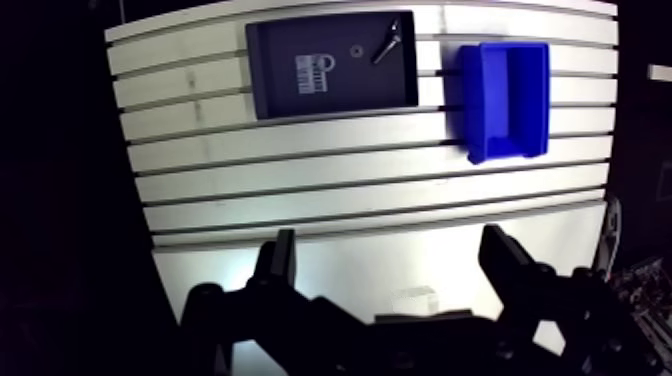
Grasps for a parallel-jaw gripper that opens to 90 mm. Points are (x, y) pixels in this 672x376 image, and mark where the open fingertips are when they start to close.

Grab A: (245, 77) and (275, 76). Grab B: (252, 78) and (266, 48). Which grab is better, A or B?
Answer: A

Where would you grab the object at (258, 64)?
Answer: [[243, 71], [275, 69]]

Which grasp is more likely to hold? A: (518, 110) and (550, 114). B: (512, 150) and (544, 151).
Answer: A

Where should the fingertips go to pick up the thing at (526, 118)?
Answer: [[457, 104], [492, 102]]

